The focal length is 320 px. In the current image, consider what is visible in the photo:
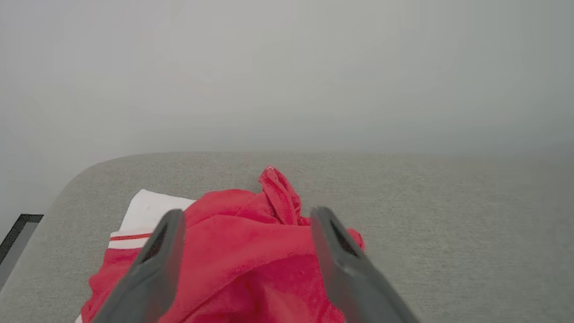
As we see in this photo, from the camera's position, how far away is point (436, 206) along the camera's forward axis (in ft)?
1.141

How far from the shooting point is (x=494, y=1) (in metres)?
0.403

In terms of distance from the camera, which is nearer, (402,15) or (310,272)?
(310,272)

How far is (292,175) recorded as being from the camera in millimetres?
382

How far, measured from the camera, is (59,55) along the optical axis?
0.456m

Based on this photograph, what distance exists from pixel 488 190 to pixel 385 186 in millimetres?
111

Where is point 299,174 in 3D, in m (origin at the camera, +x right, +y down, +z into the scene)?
(0.013, 0.016, 0.382)

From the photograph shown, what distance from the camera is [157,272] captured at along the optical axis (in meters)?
0.076

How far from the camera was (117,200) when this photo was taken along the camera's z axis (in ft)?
1.173

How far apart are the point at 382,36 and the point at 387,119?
0.134m

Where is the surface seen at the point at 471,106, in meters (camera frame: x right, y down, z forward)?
(0.270, -0.081, 0.501)

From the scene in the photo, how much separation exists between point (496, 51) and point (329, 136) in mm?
250

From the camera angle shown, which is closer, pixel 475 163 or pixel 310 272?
pixel 310 272

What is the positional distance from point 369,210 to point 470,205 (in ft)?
0.350

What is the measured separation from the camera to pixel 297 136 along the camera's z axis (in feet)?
1.792

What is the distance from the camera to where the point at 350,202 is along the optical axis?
13.69 inches

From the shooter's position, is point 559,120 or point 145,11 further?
point 559,120
